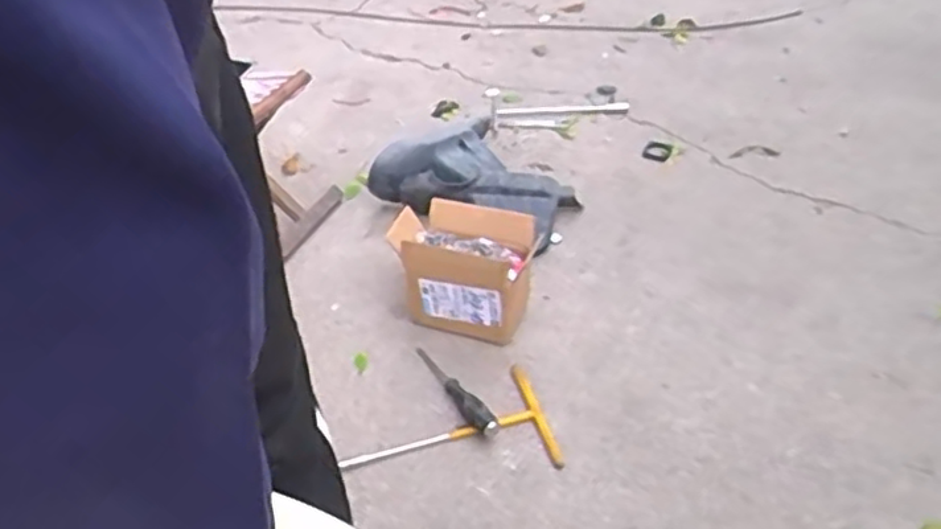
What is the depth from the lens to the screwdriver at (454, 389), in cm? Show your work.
Edge pixels: (415, 349), (496, 431)
Actual size across the line of sight ~ 16.4 cm
Size in pixels = sqrt((496 - 415)**2 + (431 - 349)**2) = 115 px
Focal length ~ 790 px
Distance from the camera = focal length * actual size / size in pixels = 790 * 16.4 / 115 = 112.7 cm
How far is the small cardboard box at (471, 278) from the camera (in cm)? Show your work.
Edge pixels: (387, 240), (538, 240)
Actual size across the line of sight ~ 23.7 cm
Size in pixels = 538 - 387 = 151 px
Distance from the camera = focal length * actual size / size in pixels = 790 * 23.7 / 151 = 124.0 cm
